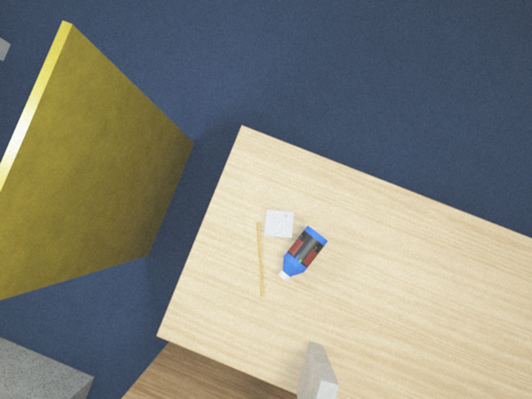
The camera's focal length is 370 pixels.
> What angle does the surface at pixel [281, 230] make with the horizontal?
0 deg
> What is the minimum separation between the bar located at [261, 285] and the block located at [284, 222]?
0.009 m
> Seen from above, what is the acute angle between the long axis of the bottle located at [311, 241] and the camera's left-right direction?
52 deg
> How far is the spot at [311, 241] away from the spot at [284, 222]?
0.088 m
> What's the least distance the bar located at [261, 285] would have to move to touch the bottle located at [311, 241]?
0.044 m
